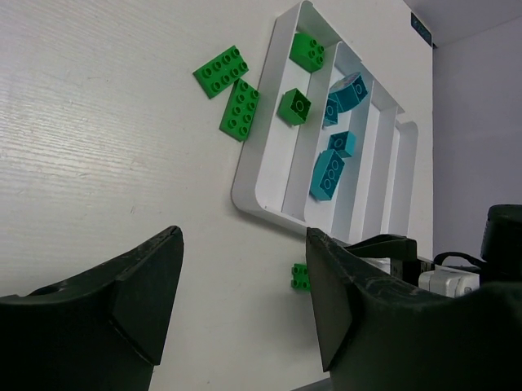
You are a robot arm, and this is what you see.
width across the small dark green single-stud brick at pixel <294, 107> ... 3.9 cm
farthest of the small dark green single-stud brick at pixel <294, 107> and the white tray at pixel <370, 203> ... the white tray
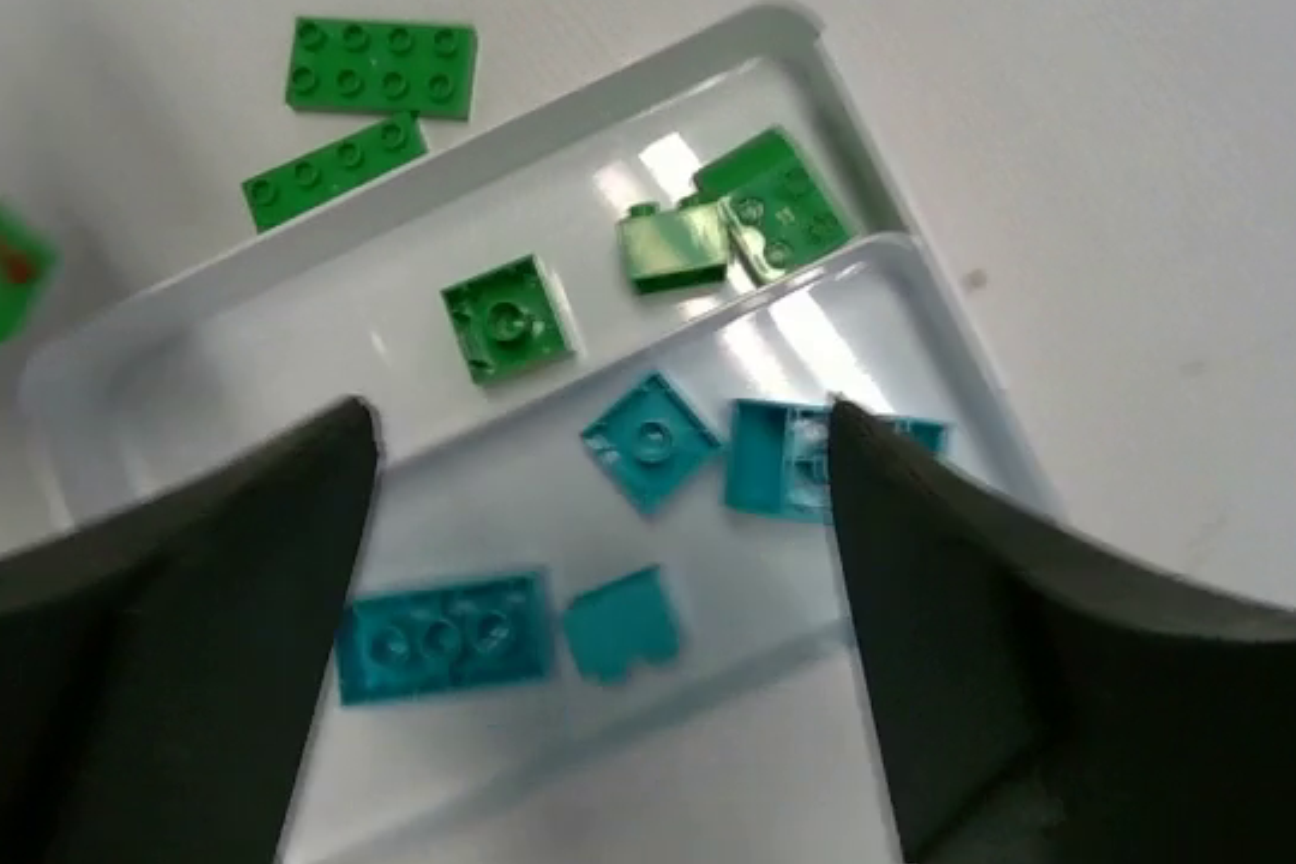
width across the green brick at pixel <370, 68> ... 3.2 cm
